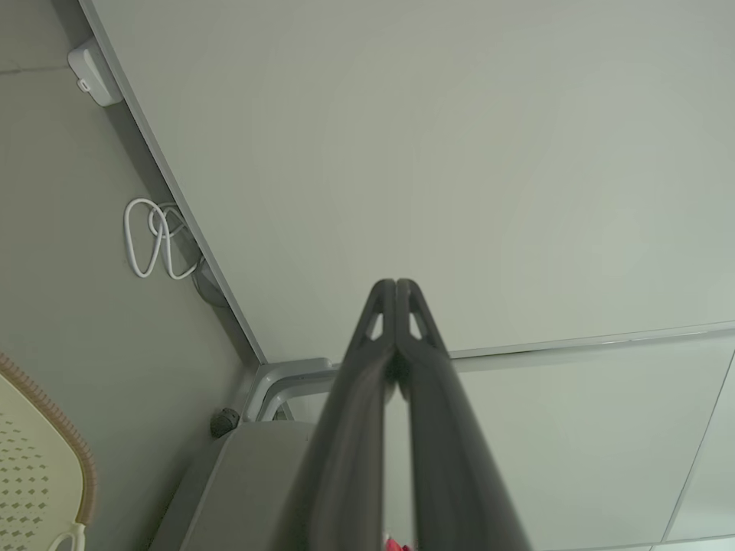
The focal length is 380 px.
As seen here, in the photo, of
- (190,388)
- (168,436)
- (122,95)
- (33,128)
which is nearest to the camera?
(33,128)

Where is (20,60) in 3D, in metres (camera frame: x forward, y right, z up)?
(0.540, -0.492, 0.305)

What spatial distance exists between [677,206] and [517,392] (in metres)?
0.571

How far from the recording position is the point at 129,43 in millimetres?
599

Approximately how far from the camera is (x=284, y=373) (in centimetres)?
98.2

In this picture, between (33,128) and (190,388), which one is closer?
(33,128)

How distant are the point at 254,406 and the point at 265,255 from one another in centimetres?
37.6

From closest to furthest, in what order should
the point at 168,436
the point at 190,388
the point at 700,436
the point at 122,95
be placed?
the point at 122,95, the point at 168,436, the point at 190,388, the point at 700,436

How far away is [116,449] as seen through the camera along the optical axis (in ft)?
2.055

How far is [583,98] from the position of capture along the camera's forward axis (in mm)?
565

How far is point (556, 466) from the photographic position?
1100 millimetres

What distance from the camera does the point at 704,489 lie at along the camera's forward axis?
111.2 cm

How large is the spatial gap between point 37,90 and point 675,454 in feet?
5.498

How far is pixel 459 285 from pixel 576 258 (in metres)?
0.245

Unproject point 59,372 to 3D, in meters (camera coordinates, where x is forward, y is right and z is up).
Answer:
(0.556, -0.431, -0.136)

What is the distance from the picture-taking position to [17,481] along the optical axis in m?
0.412

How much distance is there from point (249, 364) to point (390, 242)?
1.837 ft

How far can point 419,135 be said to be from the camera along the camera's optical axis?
629 millimetres

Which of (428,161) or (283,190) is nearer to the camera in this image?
(428,161)

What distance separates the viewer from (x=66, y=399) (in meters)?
0.560

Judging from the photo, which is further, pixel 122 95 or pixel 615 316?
pixel 615 316

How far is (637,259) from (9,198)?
1048 millimetres

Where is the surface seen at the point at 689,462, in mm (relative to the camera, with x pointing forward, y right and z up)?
(1032, 978, -575)
